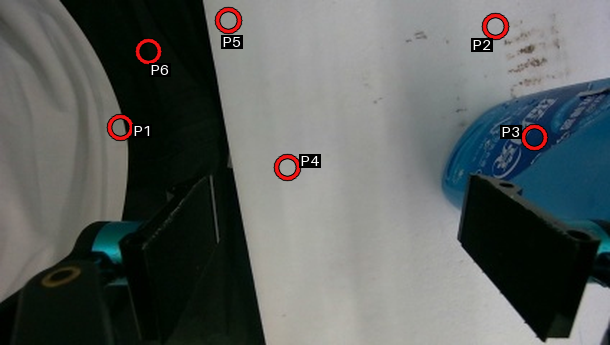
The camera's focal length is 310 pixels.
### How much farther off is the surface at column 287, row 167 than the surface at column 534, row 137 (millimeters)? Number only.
98

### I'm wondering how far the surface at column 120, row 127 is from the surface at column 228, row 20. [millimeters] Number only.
119

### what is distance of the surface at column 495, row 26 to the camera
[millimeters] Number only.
236

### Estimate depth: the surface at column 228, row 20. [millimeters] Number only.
251

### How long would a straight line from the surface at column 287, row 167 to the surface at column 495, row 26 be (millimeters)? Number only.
193

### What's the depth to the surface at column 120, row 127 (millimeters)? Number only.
239

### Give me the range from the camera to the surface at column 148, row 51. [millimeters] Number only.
256

